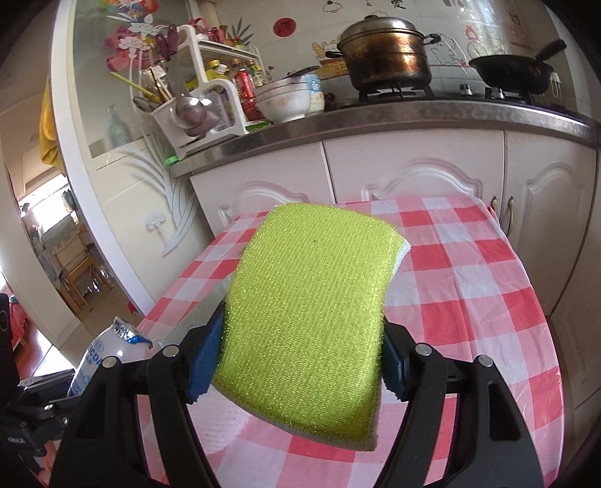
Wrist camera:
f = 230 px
**distance from camera to the yellow-green sponge at (311, 297)? Tell me briefly.**
The yellow-green sponge at (311, 297) sits about 4.0 in away.

**I want to know how far the table at (470, 293) is from the yellow-green sponge at (311, 297). Tell me briefly.**
Around 8.9 in.

**Is the dish rack at (236, 111) less than 7 in from the camera? True or false?**
false

**Find the distance between the table at (470, 293) and the camera. Tell me briefly.**
Somewhere near 8.3 in.

**Work out how much farther the spot at (367, 147) lies from the camera than the spot at (417, 121) does. Tell me briefly.**
About 2.7 in further away.

**Camera-to-spot at (174, 207) range? Tell me briefly.**
I'd say 25.6 in.

